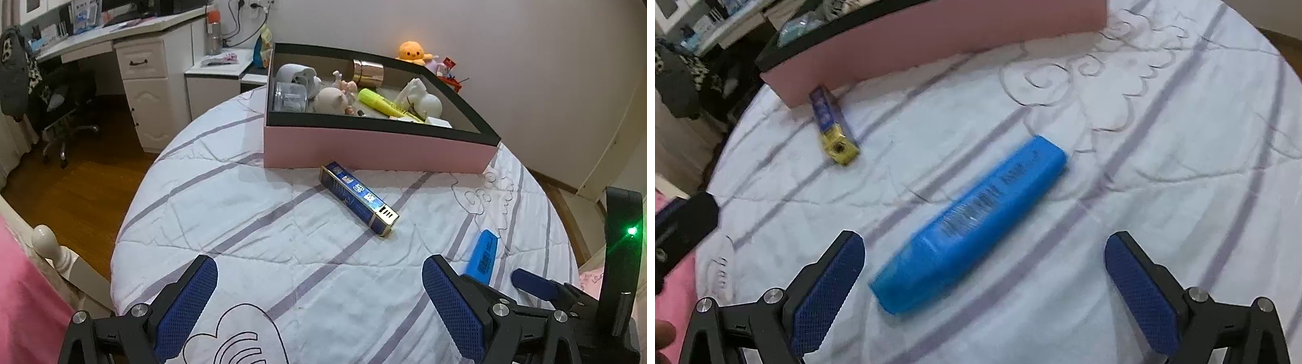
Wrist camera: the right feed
**Question:** Grasp planning: width of the blue highlighter seen at (972, 223)?
A. 2.5 cm B. 1.3 cm
**Answer:** A

**Question:** Determine whether the tray seen at (942, 33) or the blue highlighter seen at (972, 223) is closer to the camera.
A. the blue highlighter B. the tray
**Answer:** A

